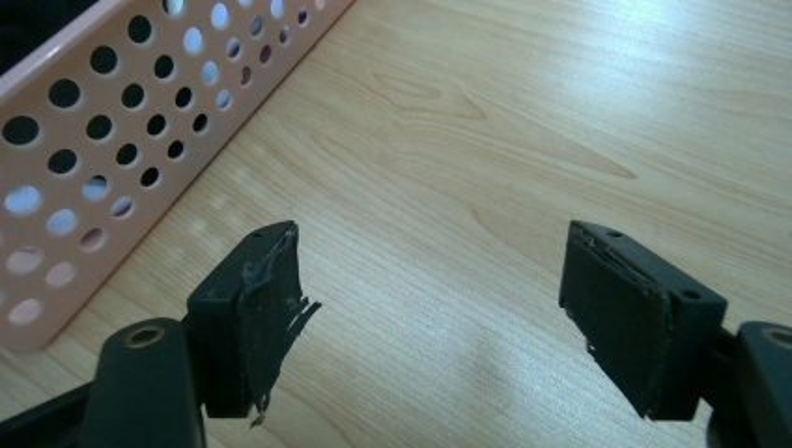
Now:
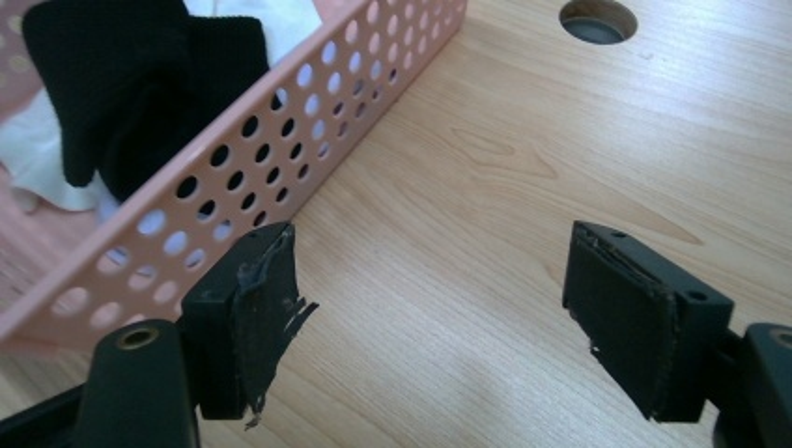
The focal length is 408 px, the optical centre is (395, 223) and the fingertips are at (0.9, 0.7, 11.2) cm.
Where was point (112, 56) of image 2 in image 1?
out of view
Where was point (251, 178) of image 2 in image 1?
[125, 126]
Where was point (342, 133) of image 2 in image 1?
[247, 80]
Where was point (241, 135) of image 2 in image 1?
[94, 70]
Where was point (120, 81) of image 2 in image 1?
out of view
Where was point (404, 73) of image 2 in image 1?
[317, 14]
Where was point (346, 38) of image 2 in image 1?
out of view
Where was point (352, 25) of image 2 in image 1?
out of view
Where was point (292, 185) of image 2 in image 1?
[187, 138]
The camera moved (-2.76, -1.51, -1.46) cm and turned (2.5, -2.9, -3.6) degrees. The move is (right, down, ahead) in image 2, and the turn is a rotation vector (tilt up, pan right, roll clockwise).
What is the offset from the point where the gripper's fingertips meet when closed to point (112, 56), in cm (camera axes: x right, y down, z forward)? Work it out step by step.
Same point in image 1: out of view, so can't triangulate
Depth ~ 18.2 cm
Right of the camera ~ -12.8 cm
Down from the camera ~ -7.5 cm
Offset = (right, down, depth) - fingertips = (-12.8, -7.5, 18.2) - (0.9, 0.7, 11.2) = (-13.7, -8.2, 7.0) cm
Between the fingers? no
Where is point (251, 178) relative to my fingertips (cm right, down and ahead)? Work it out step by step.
Same point in image 1: (125, 126)
Lens distortion: small
Without the rotation = (125, 126) rotated by (-2.5, 2.9, 3.6) degrees = (162, 132)
Parallax in x = 162 - 251 = -89 px
Pixels from centre = 162 - 395 = -233 px
Depth = (focal length * move right - pixels from centre * move ahead) / parallax = (408 * (-2.76) - (-233) * (-1.46)) / (-89) = (-1126.08 - 340.18) / (-89) = -1466.26 / (-89) = 16.5 cm
Right of the camera = (x - centre x) * depth / focal length = (251 - 395) * 16.5 / 408 = -5.8 cm
Down from the camera = (y - centre y) * depth / focal length = (178 - 223) * 16.5 / 408 = -1.8 cm
Offset = (right, down, depth) - fingertips = (-5.8, -1.8, 16.5) - (0.9, 0.7, 11.2) = (-6.7, -2.5, 5.3) cm
Between the fingers? no
